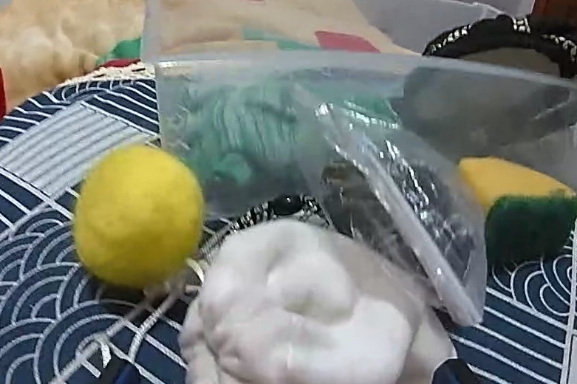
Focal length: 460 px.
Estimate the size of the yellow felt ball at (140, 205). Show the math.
Real span ≈ 4.7 cm
Endpoints: (128, 289), (150, 144)
Span in the image = √((150 - 128)² + (289 - 144)²) = 147 px
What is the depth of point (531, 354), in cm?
15.1
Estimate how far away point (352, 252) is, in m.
0.122
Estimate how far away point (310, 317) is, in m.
0.105
